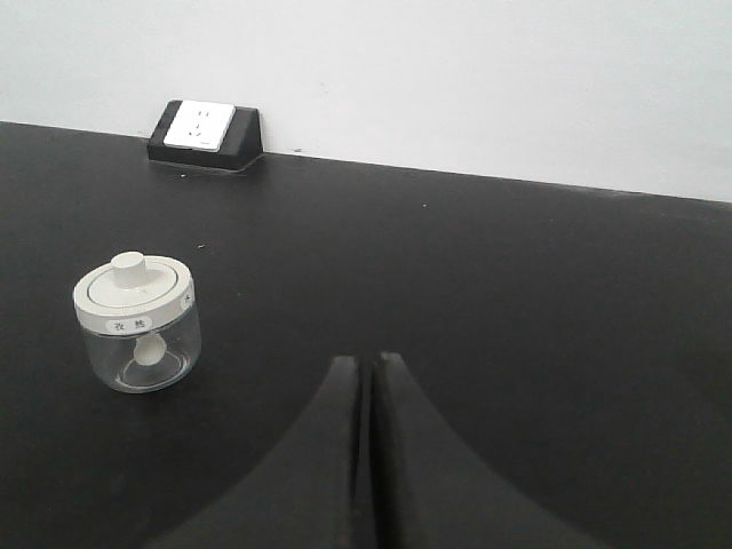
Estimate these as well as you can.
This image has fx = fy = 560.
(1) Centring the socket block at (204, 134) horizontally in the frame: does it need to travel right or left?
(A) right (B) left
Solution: (A) right
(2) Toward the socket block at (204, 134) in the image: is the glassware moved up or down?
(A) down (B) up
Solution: (B) up
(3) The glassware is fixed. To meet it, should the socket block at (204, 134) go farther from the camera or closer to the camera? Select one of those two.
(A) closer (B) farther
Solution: (A) closer
